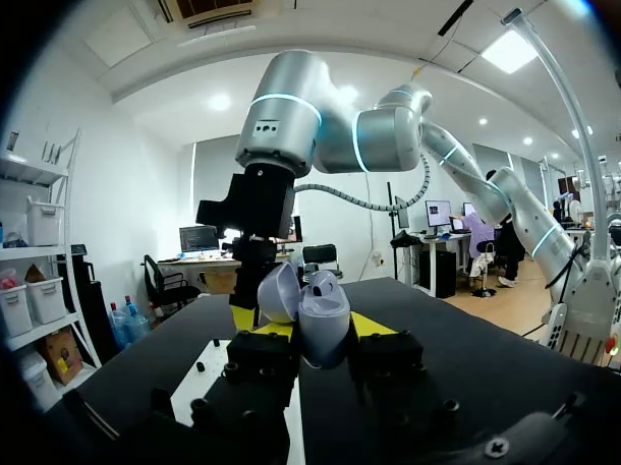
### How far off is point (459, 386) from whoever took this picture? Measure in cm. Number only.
14.7

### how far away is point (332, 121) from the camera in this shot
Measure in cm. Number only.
25.9

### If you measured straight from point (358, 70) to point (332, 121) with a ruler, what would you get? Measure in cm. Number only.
199.9

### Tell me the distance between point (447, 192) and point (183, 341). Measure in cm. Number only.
356.4

